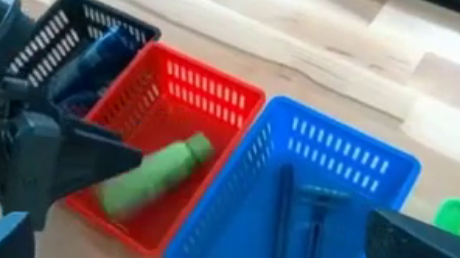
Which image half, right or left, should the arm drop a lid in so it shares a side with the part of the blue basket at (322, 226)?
right
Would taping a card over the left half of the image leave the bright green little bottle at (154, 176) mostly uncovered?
no
